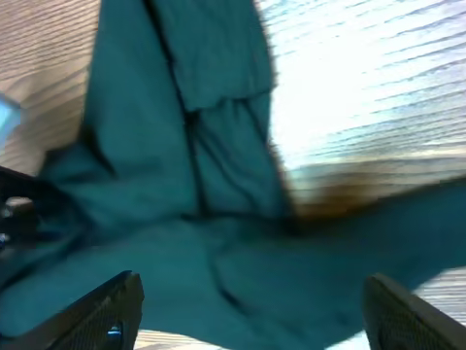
1. how far is the cloth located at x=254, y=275 away from the gripper tips
Report lengths in millimetres. Answer in JSON.
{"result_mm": 170}
